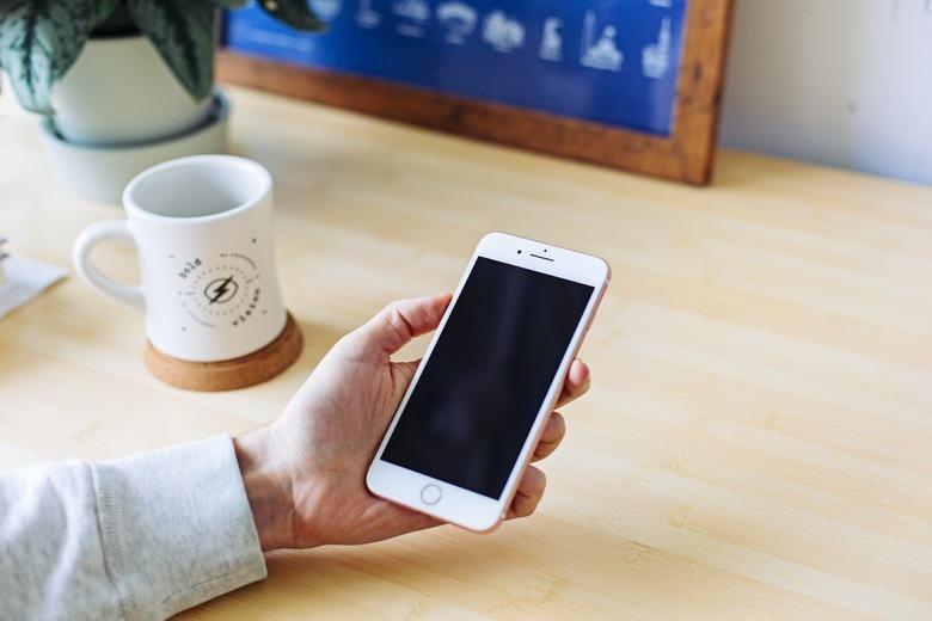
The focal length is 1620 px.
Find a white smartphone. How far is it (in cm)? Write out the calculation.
Position in the image: (488, 381)
Edge pixels: (421, 510), (557, 247)
Apparent size = sqrt((557 - 421)^2 + (510 - 247)^2) = 296 px
Physical size: about 15.2 cm
Depth = focal length * physical size / apparent size = 1620 * 15.2 / 296 = 83.2 cm
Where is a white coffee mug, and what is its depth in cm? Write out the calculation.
Position in the image: (196, 256)
Edge pixels: (172, 160), (225, 358)
Apparent size = sqrt((225 - 172)^2 + (358 - 160)^2) = 205 px
Physical size: about 11.6 cm
Depth = focal length * physical size / apparent size = 1620 * 11.6 / 205 = 91.7 cm
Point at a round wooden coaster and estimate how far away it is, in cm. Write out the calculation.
Position in the image: (230, 368)
Edge pixels: (155, 376), (300, 352)
Apparent size = sqrt((300 - 155)^2 + (376 - 352)^2) = 147 px
Physical size: about 8.4 cm
Depth = focal length * physical size / apparent size = 1620 * 8.4 / 147 = 92.6 cm
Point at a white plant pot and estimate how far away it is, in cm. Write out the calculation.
Position in the image: (130, 159)
Edge pixels: (59, 171), (226, 130)
Apparent size = sqrt((226 - 59)^2 + (171 - 130)^2) = 172 px
Physical size: about 11.7 cm
Depth = focal length * physical size / apparent size = 1620 * 11.7 / 172 = 110.2 cm
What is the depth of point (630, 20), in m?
1.105
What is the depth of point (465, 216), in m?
1.095
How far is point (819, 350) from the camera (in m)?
0.954
